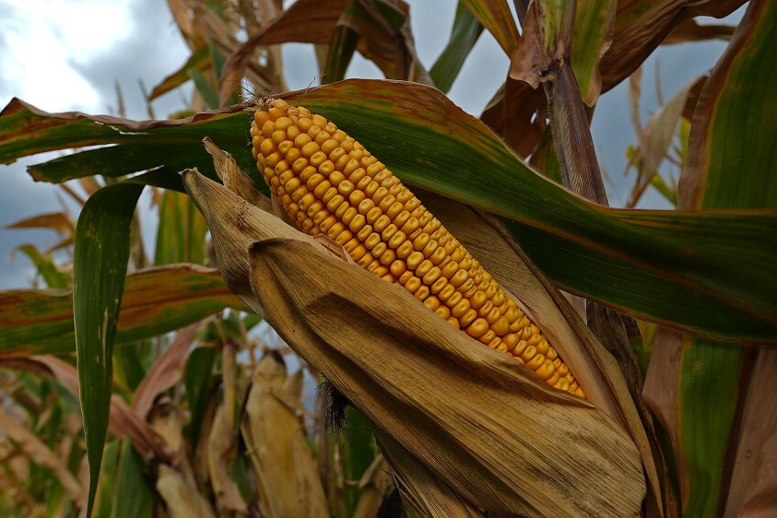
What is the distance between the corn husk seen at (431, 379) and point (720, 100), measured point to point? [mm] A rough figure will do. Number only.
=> 137
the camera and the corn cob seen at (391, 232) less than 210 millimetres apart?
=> no
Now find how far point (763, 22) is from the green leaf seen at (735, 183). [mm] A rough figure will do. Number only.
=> 55
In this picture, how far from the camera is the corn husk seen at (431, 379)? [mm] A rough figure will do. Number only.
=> 245
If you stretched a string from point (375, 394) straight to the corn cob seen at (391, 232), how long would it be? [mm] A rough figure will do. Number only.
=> 58
